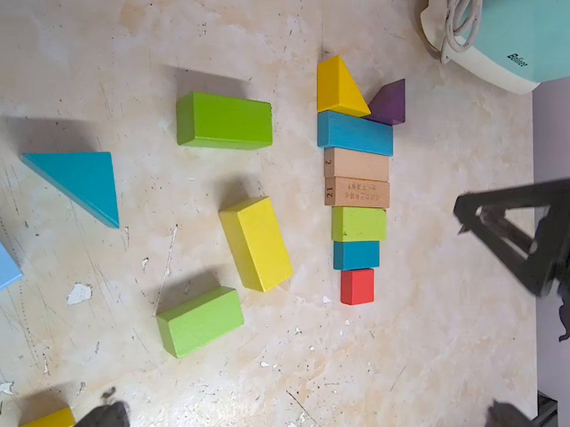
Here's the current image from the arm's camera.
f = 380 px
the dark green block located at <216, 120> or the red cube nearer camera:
the dark green block
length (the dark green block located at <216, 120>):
66 mm
